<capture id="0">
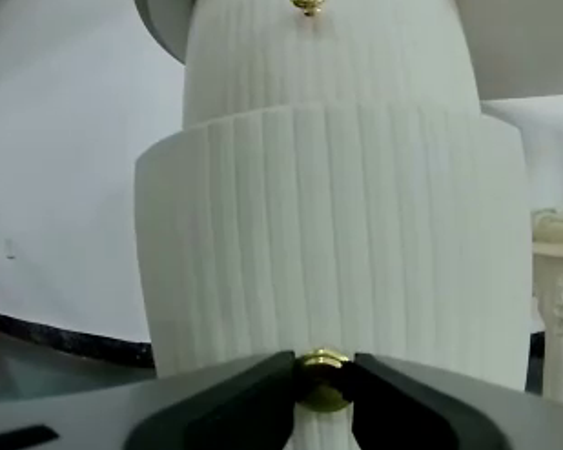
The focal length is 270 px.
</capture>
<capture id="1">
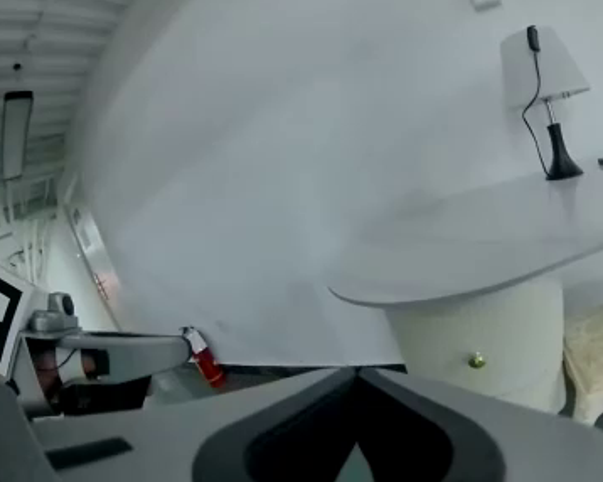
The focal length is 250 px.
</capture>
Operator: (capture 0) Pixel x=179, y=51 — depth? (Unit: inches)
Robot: 16.6 in
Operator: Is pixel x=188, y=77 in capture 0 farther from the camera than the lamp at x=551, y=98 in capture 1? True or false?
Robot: false
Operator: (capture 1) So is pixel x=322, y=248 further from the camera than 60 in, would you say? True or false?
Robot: false
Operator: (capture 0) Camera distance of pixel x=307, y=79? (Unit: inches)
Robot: 7.0 in
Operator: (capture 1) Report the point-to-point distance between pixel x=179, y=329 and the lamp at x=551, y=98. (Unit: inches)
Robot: 92.8 in
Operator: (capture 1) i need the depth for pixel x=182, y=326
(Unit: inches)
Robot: 73.1 in
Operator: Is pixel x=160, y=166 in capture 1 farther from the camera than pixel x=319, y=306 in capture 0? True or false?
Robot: true
